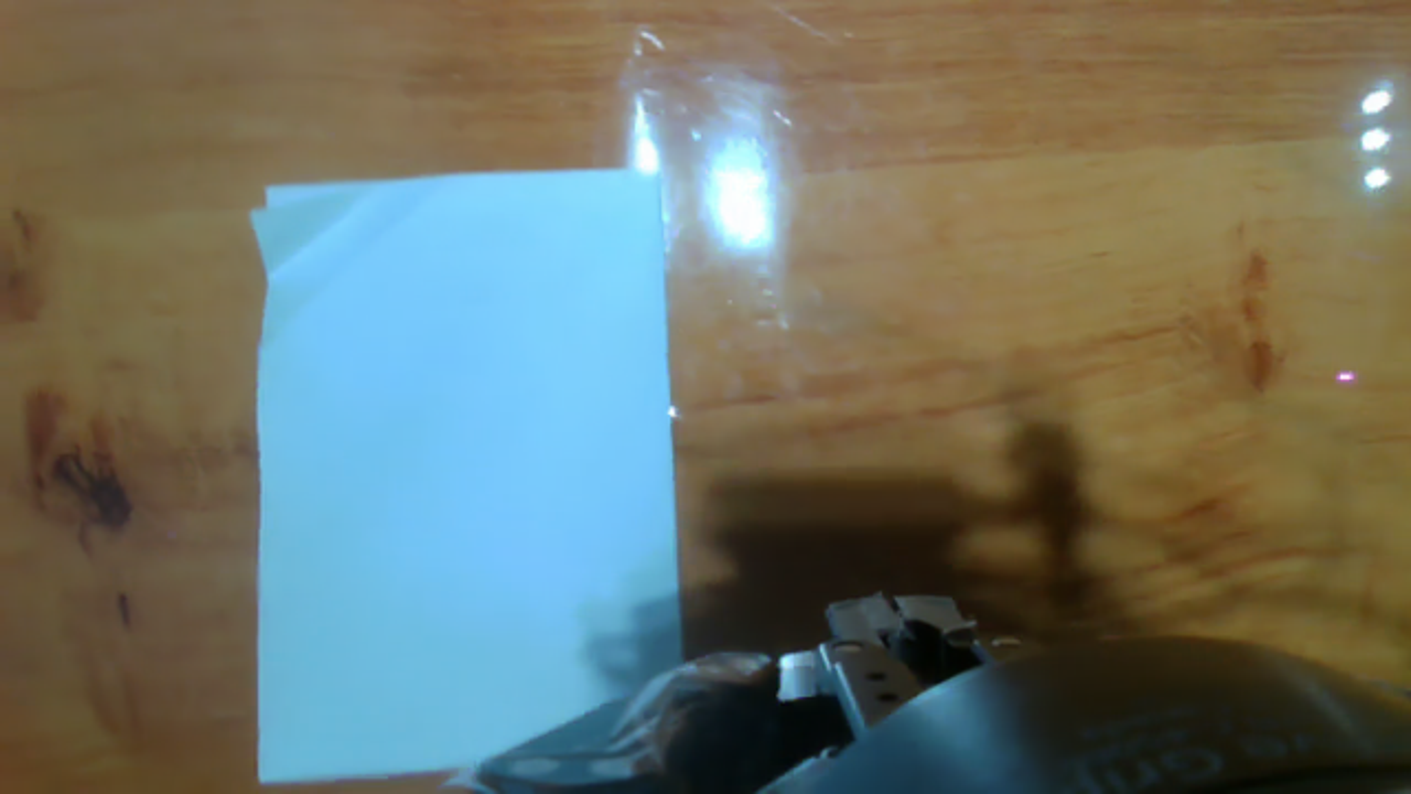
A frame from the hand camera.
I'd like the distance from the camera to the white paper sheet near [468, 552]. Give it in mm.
379 mm.
